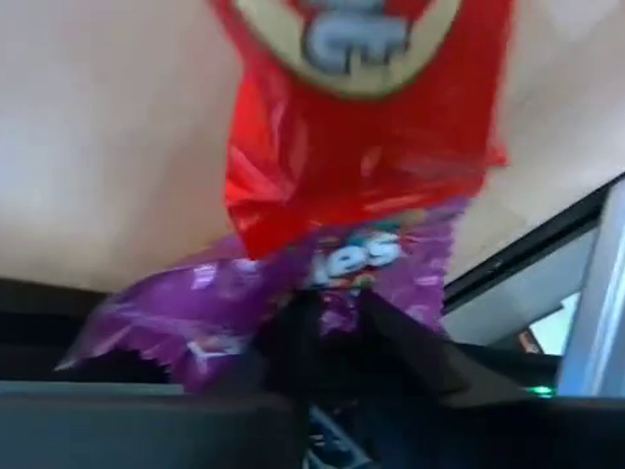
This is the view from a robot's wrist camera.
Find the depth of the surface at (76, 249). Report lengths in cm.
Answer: 8.4
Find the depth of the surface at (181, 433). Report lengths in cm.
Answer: 3.5
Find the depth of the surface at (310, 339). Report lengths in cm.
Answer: 7.9
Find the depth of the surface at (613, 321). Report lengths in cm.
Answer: 11.7
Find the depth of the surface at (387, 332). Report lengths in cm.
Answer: 8.0
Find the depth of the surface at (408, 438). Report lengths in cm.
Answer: 6.9
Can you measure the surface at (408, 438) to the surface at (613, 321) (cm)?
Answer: 8.4
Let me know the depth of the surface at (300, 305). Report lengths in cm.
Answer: 9.3
